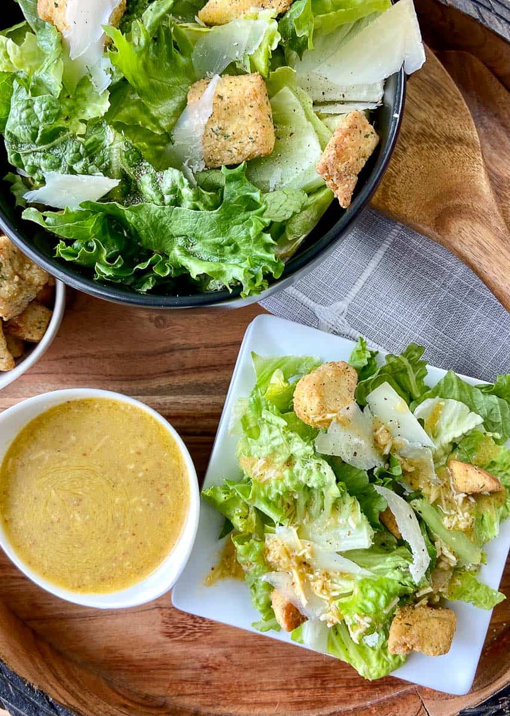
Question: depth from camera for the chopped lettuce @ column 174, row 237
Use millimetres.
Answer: 446 millimetres.

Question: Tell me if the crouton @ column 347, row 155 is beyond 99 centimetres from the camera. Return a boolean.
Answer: False

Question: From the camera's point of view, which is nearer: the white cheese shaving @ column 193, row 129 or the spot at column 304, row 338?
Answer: The white cheese shaving @ column 193, row 129.

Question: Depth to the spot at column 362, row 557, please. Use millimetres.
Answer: 539 millimetres.

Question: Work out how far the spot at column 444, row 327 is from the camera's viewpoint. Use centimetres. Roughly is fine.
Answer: 59 centimetres.

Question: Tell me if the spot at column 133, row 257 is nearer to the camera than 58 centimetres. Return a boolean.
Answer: True

